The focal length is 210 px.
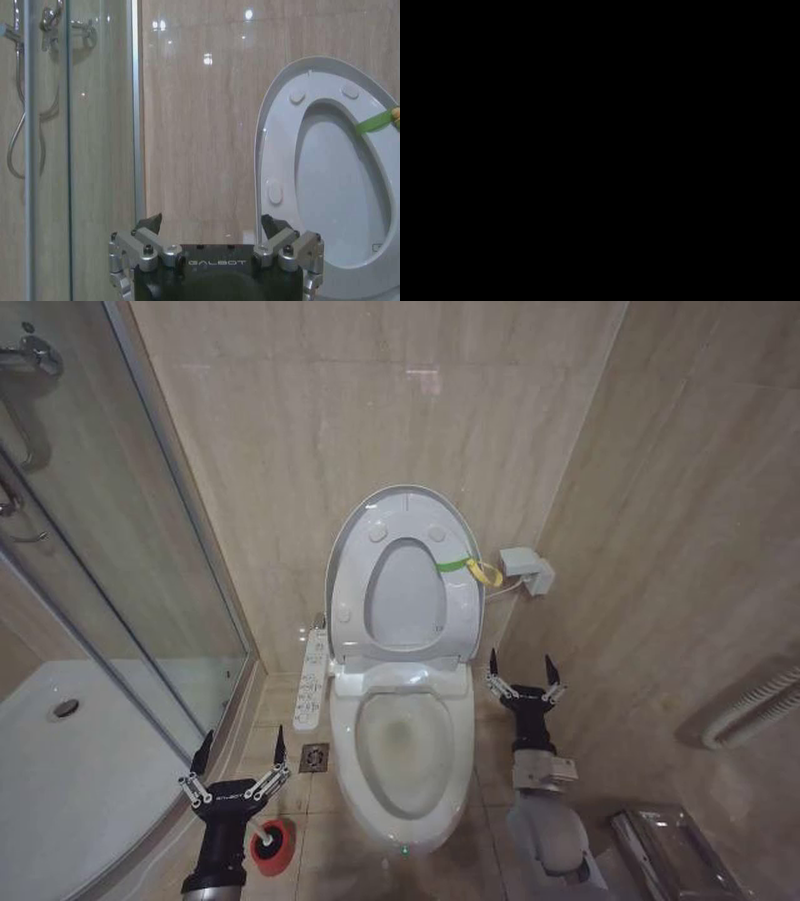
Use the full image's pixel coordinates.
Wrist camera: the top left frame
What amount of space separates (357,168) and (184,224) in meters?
0.58

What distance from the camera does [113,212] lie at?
2.345 ft

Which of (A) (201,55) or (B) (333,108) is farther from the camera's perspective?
(A) (201,55)

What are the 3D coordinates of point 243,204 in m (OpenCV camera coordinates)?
(0.167, 0.160, 0.812)

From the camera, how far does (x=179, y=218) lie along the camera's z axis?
32.79 inches

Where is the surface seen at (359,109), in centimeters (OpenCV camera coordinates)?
(38.8, -7.5, 50.4)

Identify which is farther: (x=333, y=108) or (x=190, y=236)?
(x=190, y=236)

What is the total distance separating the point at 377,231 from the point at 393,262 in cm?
7.2

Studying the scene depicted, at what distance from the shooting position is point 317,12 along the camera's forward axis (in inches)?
31.93

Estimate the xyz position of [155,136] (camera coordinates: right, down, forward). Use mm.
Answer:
(-182, -39, 859)

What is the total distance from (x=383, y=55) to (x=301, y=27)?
31.3 cm

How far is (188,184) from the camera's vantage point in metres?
0.84

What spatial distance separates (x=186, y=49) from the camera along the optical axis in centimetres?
85.8

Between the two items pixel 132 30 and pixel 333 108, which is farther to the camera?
pixel 132 30

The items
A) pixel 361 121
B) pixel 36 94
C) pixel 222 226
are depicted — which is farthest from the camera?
pixel 222 226

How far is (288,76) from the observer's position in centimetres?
57.0

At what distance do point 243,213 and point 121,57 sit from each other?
64.1 centimetres

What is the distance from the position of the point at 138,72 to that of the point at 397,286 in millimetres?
903

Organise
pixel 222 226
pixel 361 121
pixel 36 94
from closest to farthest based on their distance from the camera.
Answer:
pixel 36 94 → pixel 361 121 → pixel 222 226

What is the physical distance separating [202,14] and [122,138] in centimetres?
48.9

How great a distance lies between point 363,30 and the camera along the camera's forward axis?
79.4 cm

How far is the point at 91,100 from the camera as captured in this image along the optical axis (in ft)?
1.94

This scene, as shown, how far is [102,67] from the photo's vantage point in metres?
0.66
